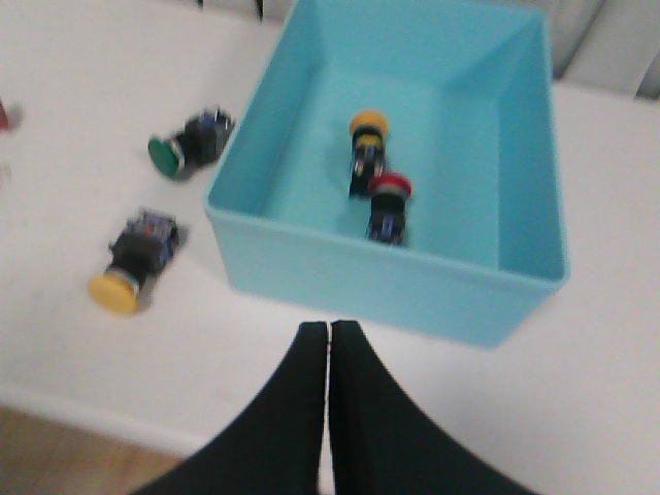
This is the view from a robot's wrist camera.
Determine whether the yellow button located at (110, 291) is narrower than 90 mm. Reply YES or NO.
=> YES.
